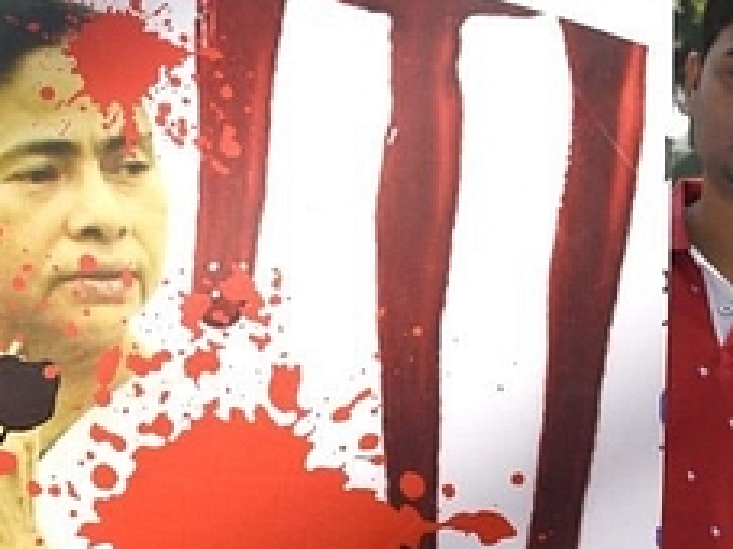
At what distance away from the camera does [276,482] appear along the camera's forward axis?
2.26 meters

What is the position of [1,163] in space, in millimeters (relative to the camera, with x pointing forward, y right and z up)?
(2243, -309, 94)

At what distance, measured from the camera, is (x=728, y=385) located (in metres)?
2.68

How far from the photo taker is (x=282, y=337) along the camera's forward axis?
7.42 feet

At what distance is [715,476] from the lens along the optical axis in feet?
8.63

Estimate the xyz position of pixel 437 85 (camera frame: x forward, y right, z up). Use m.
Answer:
(2.28, 0.06, 0.16)

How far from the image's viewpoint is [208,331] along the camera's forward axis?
2.26m

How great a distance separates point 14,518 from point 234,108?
15.5 inches

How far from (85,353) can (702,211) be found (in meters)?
0.87

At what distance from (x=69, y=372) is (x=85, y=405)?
0.03 metres

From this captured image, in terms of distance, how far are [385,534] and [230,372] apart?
19 centimetres

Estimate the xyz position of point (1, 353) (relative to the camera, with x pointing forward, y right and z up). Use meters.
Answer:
(2.23, -0.31, -0.07)

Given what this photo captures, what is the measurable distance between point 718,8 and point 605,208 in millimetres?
694

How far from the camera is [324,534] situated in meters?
2.26

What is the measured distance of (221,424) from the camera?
2.25 metres

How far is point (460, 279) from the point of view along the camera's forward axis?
2274 millimetres

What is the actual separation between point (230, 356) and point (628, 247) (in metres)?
0.36

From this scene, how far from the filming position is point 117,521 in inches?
88.2
